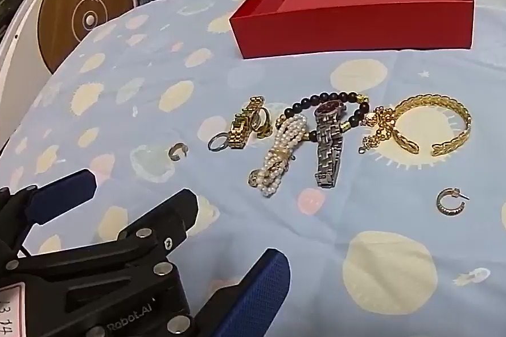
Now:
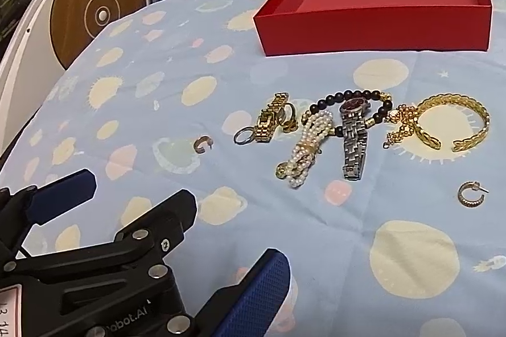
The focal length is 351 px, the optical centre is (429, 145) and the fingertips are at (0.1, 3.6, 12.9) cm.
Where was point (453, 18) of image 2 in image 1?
[435, 15]
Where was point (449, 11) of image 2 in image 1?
[431, 7]
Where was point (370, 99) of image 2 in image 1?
[346, 101]
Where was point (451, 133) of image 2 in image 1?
[430, 137]
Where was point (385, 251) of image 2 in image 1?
[359, 264]
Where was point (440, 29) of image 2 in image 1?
[422, 27]
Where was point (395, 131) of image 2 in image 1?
[371, 135]
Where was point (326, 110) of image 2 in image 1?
[301, 114]
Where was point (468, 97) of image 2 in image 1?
[449, 97]
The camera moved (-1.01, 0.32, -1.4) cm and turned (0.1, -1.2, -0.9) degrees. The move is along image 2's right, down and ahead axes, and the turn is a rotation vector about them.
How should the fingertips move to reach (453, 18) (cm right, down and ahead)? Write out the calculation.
Same point in image 1: (435, 15)
Lens distortion: small
Corrected for the turn = (435, 15) rotated by (-0.1, 1.2, 0.9) degrees = (444, 16)
Disparity in x = 444 - 453 = -9 px, too small to triangulate
Depth by eye ≈ 30.5 cm
Right of the camera ≈ 2.2 cm
Down from the camera ≈ -11.6 cm
From the fingertips = (right, down, depth) - fingertips = (2.2, -11.6, 30.5) - (0.1, 3.6, 12.9) = (2.1, -15.2, 17.6) cm
Between the fingers? no
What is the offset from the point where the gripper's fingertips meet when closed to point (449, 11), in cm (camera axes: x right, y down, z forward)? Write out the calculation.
Same point in image 1: (431, 7)
Lens distortion: too large to triangulate
Depth by eye ≈ 30.0 cm
Right of the camera ≈ 1.8 cm
Down from the camera ≈ -12.1 cm
From the fingertips = (right, down, depth) - fingertips = (1.8, -12.1, 30.0) - (0.1, 3.6, 12.9) = (1.7, -15.7, 17.1) cm
Between the fingers? no
